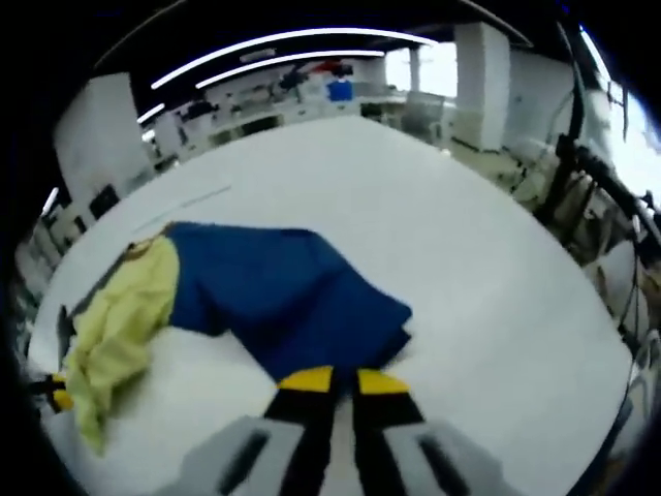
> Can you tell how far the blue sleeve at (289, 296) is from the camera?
approximately 14.3 centimeters
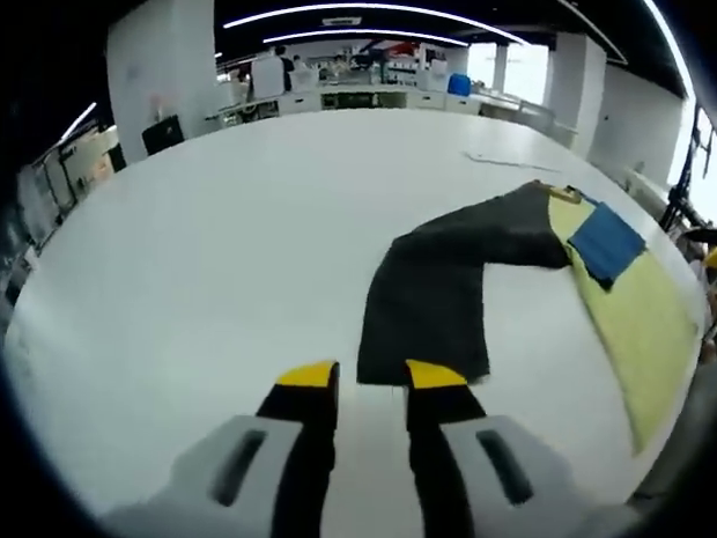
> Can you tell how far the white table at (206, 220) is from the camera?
approximately 29.1 centimeters
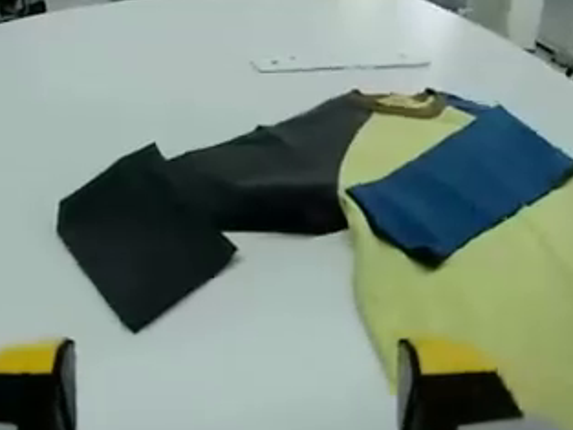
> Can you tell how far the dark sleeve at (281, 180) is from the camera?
approximately 30.8 centimeters
